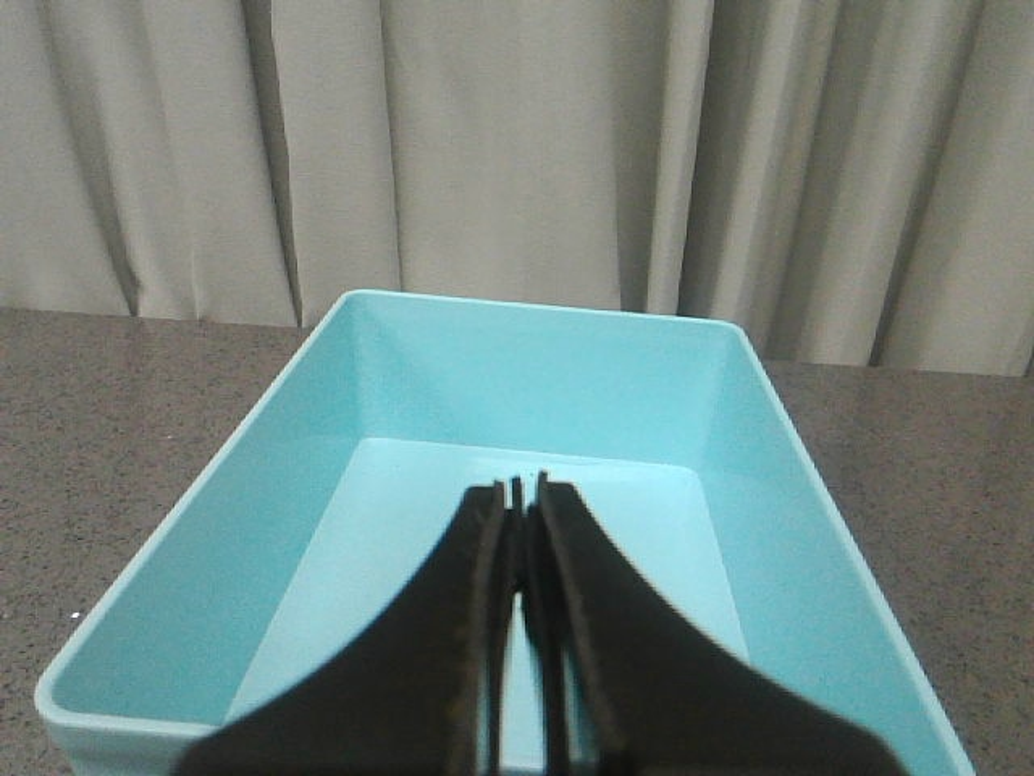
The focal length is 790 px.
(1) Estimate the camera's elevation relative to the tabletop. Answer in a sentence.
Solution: The camera is at 27.7 centimetres.
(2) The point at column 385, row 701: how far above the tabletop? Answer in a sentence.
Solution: It's 22.5 centimetres up.
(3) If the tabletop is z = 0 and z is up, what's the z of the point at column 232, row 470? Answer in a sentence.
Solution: Its height is 9.6 centimetres.
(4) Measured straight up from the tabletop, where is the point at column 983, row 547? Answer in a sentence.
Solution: Its height is 0.0 centimetres.
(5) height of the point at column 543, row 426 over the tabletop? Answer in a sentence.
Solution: It's 2.3 centimetres up.
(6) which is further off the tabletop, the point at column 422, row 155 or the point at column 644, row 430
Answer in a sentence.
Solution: It's the point at column 422, row 155.
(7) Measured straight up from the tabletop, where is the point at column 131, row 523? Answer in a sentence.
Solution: Its height is 0.0 centimetres.
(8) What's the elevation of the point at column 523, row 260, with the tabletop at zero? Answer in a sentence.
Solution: Its height is 7.5 centimetres.
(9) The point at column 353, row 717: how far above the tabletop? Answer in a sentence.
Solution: It's 22.5 centimetres up.
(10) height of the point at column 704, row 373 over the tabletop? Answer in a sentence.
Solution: It's 7.1 centimetres up.
